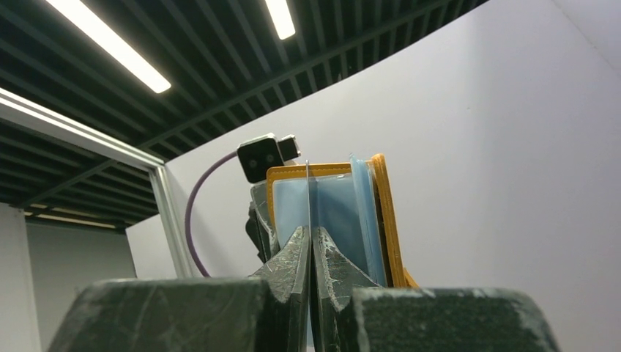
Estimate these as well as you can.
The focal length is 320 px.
Q: Is point (102, 214) or point (15, 196) the nearer one? Tell me briefly.
A: Point (15, 196), it seems.
Q: please estimate depth for point (105, 212)
A rough figure will do. Tell me briefly.
A: Estimated at 3.5 m.
Q: How far is point (391, 39) to point (296, 111)? A rough figure will do. Answer in a sentence.
A: That's roughly 2.6 m.
Q: Would you say point (580, 78) sits under 0.4 m away from the camera?
A: No
Q: what is distance of point (391, 39) to the camera
A rough figure will do. Tell me briefly.
A: Somewhere near 3.0 m.
Q: does point (47, 221) sit closer to the lens than point (296, 111) does
A: No
Q: Point (105, 212) is how far from point (15, 196)? A rough figure will do. Tell me briefly.
A: About 0.9 m, straight-line.
